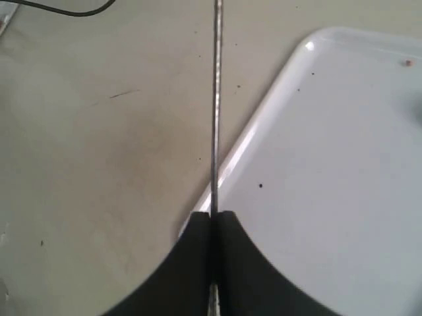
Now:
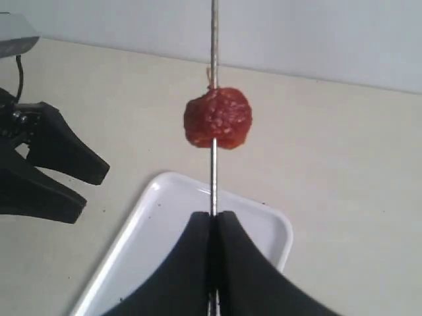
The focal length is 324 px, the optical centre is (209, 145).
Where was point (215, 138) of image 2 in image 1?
moved
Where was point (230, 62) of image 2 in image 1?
out of view
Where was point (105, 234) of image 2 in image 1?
[241, 110]
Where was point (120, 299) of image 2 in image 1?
[260, 182]
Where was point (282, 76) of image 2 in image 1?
out of view
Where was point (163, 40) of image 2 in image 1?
out of view
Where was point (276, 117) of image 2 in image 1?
out of view
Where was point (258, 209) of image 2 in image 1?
out of view
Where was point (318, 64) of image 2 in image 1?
out of view
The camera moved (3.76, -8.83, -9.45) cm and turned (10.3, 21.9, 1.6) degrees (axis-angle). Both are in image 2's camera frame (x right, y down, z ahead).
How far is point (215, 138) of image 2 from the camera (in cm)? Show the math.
Match in image 1: it moved, so can't triangulate
Estimated depth ≈ 10.5 cm
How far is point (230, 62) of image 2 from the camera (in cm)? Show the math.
Match in image 1: out of view, so can't triangulate
Estimated depth ≈ 51.1 cm
